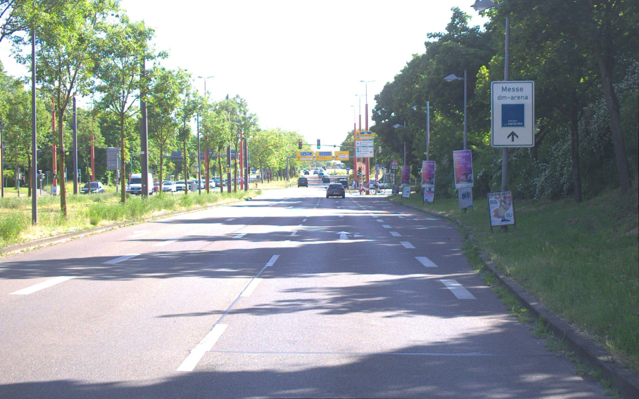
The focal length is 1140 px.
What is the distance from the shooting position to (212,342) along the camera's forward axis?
423 inches

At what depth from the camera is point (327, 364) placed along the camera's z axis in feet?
31.6

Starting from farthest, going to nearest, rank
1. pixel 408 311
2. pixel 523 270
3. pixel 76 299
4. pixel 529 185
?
1. pixel 529 185
2. pixel 523 270
3. pixel 76 299
4. pixel 408 311

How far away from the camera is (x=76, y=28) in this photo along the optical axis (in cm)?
2500

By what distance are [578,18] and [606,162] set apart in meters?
17.0

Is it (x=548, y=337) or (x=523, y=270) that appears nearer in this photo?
(x=548, y=337)

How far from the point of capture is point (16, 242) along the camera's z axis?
24.0m

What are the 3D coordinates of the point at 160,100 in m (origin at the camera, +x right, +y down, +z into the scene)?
(-6.30, -3.80, 45.89)

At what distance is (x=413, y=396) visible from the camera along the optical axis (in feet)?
26.8

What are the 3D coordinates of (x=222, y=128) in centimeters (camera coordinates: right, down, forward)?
(-623, -438, 7468)

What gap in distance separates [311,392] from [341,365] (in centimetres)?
124

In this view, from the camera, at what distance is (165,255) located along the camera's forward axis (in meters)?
22.9

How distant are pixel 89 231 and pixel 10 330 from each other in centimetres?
2013

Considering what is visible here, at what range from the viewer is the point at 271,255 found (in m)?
23.4

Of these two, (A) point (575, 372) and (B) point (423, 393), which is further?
(A) point (575, 372)

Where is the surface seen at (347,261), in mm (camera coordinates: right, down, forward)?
(568, 1249, 21679)

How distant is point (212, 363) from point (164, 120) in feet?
150

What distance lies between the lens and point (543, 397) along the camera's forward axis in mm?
8255

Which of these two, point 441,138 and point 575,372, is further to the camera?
point 441,138

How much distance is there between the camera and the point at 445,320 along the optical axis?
12735 mm

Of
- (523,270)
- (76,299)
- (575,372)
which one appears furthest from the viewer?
(523,270)

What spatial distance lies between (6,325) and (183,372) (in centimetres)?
348

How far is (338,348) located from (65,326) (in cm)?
323
